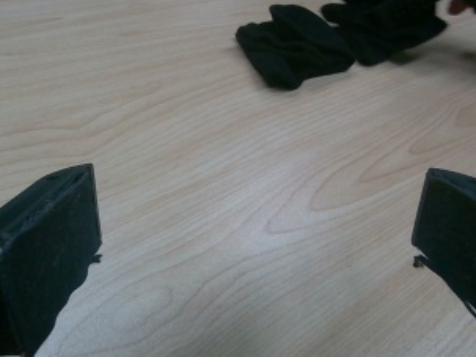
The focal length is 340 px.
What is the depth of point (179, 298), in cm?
13.9
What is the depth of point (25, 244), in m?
0.063
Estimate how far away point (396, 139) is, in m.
0.225
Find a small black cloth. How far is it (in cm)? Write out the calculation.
Position in the image: (294, 49)
Edge pixels: (270, 12), (314, 76)
Apparent size = sqrt((314 - 270)^2 + (76 - 12)^2) = 78 px
True size: about 6.2 cm
Distance = focal length * true size / apparent size = 340 * 6.2 / 78 = 27.0 cm
